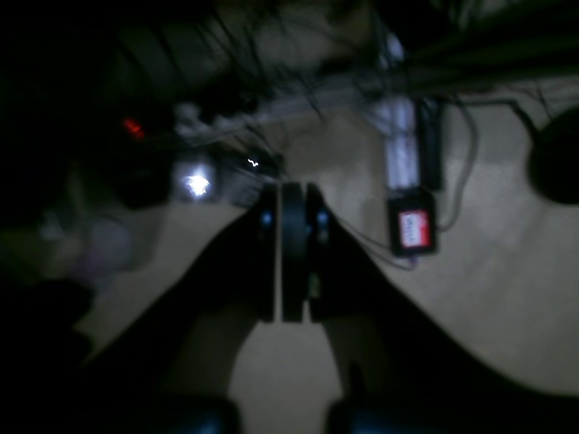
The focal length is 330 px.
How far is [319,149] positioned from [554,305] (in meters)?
0.675

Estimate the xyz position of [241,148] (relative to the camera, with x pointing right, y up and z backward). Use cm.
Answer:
(-10.1, 14.4, -69.5)

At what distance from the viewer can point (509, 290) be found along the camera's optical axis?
30.72 inches

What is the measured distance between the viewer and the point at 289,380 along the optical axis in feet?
2.396

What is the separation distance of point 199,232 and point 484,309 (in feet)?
2.331

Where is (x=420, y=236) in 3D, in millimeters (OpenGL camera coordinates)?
(272, -41, -679)

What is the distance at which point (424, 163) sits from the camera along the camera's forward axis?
2.158ft

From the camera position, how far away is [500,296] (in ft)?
2.581

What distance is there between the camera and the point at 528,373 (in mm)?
825

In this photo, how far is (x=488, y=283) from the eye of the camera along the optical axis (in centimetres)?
78.2

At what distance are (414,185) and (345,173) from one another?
0.147m

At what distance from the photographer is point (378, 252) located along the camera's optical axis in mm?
782

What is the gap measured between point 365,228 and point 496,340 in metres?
0.448

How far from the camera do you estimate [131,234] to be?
0.762m

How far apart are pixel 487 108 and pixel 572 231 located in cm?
35.0

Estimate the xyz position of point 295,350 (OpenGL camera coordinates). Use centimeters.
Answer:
(1.2, -28.9, -70.6)

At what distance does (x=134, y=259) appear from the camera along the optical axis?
0.784m

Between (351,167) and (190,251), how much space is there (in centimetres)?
41.5
